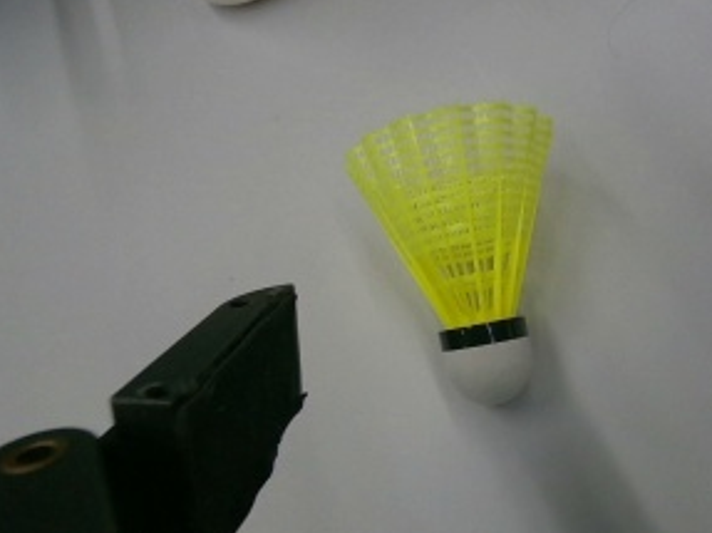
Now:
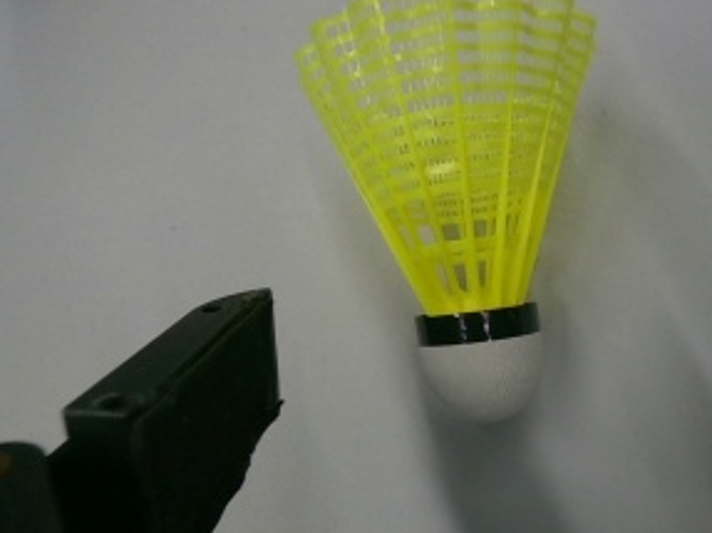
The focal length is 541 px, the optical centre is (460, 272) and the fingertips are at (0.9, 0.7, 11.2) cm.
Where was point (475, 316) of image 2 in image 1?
[482, 327]
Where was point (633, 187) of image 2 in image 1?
[589, 230]
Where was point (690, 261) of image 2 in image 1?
[635, 281]
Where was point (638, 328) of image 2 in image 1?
[601, 331]
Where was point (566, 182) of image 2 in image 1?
[539, 229]
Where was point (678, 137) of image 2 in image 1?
[620, 193]
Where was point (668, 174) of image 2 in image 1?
[614, 220]
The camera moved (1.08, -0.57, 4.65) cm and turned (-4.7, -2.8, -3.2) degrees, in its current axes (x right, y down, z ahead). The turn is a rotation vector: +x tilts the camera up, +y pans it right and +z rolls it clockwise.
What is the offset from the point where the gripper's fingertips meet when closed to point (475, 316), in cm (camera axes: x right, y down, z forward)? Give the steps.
Match in image 1: (482, 327)
Lens distortion: small
Corrected for the turn = (482, 327) rotated by (4.7, 2.8, 3.2) degrees = (507, 284)
Shift in x = 507 - 475 = 32 px
Pixels from centre = 507 - 460 = 47 px
Depth = (focal length * move right - pixels from centre * move ahead) / shift = (541 * 1.08 - 47 * 4.65) / 32 = (584.28 - 218.55) / 32 = 365.73 / 32 = 11.4 cm
Right of the camera = (x - centre x) * depth / focal length = (475 - 460) * 11.4 / 541 = 0.3 cm
Down from the camera = (y - centre y) * depth / focal length = (316 - 272) * 11.4 / 541 = 0.9 cm
From the fingertips = (right, down, depth) - fingertips = (0.3, 0.9, 11.4) - (0.9, 0.7, 11.2) = (-0.6, 0.2, 0.2) cm
Between the fingers? yes
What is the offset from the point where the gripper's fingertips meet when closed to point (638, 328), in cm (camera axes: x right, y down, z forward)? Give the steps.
Match in image 1: (601, 331)
Lens distortion: small
Corrected for the turn = (601, 331) rotated by (4.7, 2.8, 3.2) degrees = (626, 295)
Shift in y = 295 - 328 = -33 px
Pixels from centre = 295 - 272 = 23 px
Depth = (focal length * move down - pixels from centre * move ahead) / shift = (541 * (-0.57) - 23 * 4.65) / (-33) = (-308.37 - 106.95) / (-33) = -415.32 / (-33) = 12.6 cm
Right of the camera = (x - centre x) * depth / focal length = (638 - 460) * 12.6 / 541 = 4.1 cm
Down from the camera = (y - centre y) * depth / focal length = (328 - 272) * 12.6 / 541 = 1.3 cm
From the fingertips = (right, down, depth) - fingertips = (4.1, 1.3, 12.6) - (0.9, 0.7, 11.2) = (3.2, 0.6, 1.4) cm
Between the fingers? maybe
